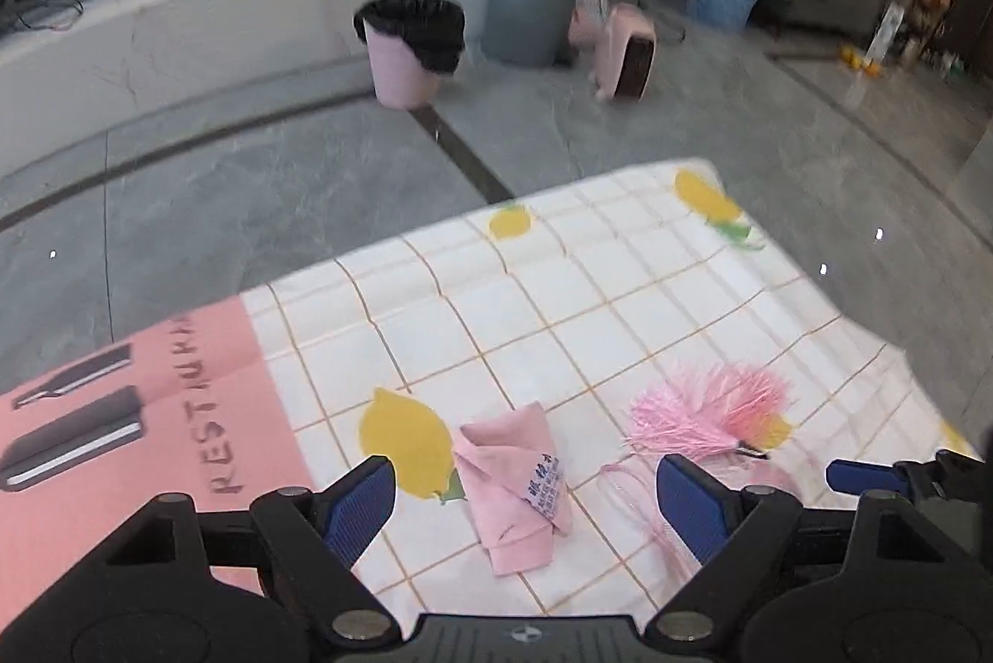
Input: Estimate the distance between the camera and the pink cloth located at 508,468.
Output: 250 mm, roughly.
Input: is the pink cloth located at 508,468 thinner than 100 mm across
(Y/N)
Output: Y
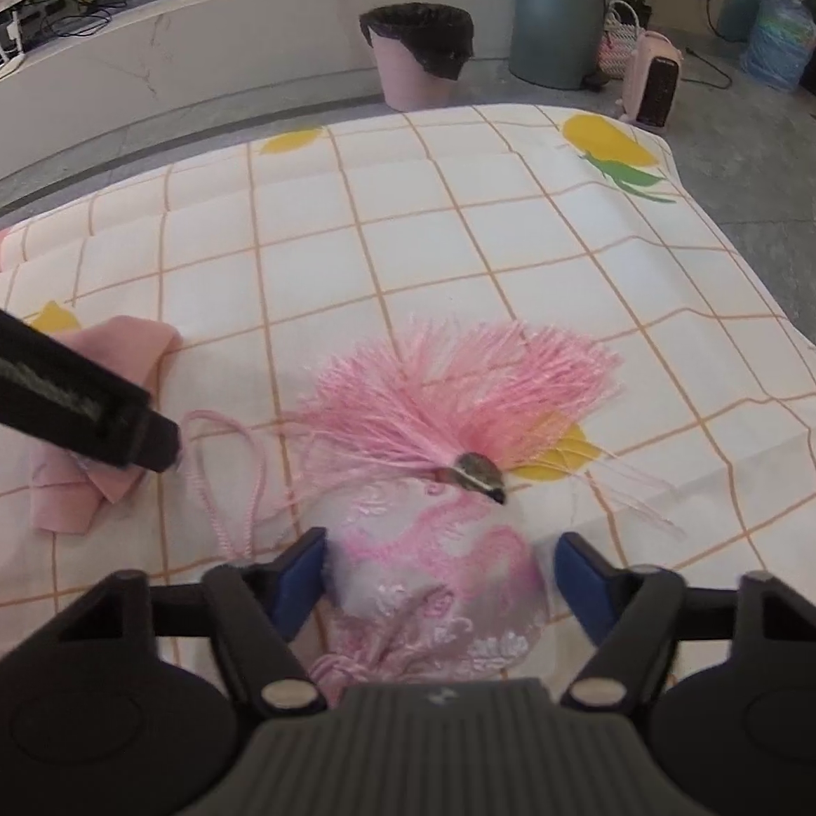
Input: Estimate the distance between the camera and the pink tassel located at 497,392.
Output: 190 mm, roughly.
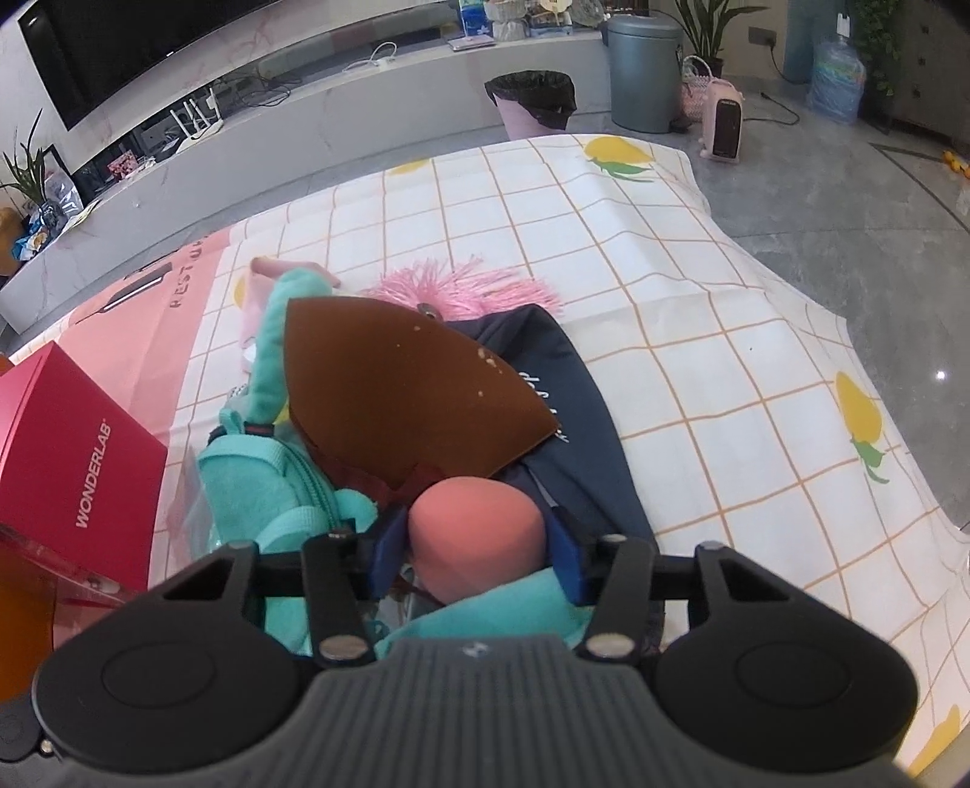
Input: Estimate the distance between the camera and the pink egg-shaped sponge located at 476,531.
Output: 117 mm, roughly.
